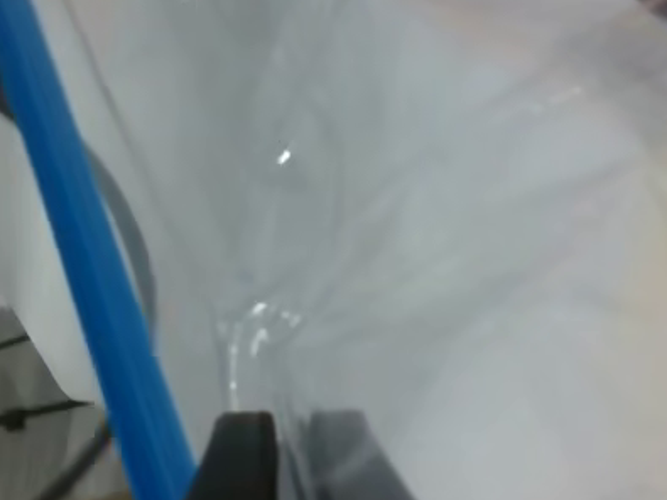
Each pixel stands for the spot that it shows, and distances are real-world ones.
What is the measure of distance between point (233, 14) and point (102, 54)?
110 mm

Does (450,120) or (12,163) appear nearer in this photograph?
(450,120)

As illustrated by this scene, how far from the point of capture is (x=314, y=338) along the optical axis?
14.59 inches

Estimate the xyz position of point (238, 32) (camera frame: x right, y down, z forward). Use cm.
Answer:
(-3.9, -8.9, 41.3)

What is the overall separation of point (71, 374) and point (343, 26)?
301 millimetres

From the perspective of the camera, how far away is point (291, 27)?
385 millimetres

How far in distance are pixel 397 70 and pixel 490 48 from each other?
39mm

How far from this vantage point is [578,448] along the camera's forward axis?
0.291 metres

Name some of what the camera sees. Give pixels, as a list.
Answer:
- strip [37,102]

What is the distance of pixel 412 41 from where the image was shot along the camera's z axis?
336mm

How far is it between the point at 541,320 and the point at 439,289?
0.128ft

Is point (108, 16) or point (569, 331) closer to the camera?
point (569, 331)

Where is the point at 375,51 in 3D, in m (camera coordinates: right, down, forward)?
(0.014, -0.068, 0.350)

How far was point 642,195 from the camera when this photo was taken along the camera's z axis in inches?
10.77

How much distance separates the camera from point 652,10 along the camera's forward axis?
0.271 metres

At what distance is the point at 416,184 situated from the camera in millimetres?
334

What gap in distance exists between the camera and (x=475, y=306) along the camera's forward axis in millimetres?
318

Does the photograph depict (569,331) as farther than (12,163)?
No
